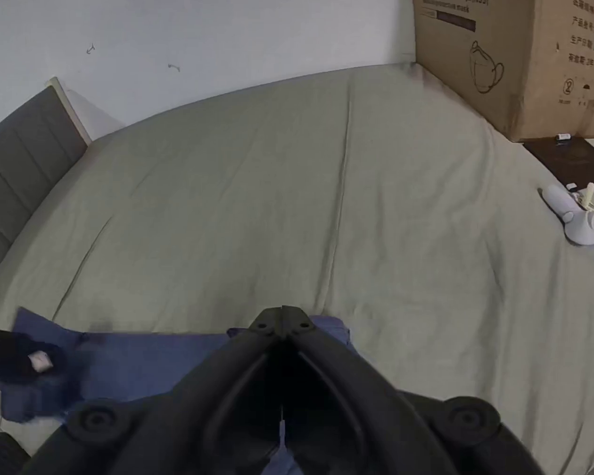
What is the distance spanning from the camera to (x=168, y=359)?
29.2cm

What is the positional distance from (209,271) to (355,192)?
0.850 ft

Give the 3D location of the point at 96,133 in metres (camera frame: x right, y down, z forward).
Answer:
(-0.964, -0.473, 0.972)

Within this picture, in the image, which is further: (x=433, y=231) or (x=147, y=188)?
(x=147, y=188)

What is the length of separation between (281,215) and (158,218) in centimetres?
25.2

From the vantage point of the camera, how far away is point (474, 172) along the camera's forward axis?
1.312 ft

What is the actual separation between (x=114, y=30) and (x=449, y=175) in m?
1.187

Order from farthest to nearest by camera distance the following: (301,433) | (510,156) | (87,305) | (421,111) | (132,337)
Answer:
(421,111)
(510,156)
(87,305)
(132,337)
(301,433)

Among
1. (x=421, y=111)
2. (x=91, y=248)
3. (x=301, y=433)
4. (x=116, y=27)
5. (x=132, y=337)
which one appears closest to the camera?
(x=301, y=433)

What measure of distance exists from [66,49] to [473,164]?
1457 mm

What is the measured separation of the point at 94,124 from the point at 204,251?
3.614ft

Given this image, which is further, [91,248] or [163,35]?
[163,35]

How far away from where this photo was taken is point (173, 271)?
1.267ft

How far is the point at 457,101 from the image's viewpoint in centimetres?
56.5

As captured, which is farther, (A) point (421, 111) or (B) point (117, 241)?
(A) point (421, 111)

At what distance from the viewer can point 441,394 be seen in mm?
223

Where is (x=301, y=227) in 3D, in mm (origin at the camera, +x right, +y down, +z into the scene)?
(7, -15, 399)

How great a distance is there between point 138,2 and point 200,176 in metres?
0.775

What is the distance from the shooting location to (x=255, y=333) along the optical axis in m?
0.094

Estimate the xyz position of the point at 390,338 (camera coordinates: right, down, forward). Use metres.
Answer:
(0.103, 0.113, 0.275)

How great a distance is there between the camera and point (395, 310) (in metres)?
0.293

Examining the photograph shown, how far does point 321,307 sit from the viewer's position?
31.4 centimetres

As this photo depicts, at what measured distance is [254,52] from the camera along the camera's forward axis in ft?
2.595
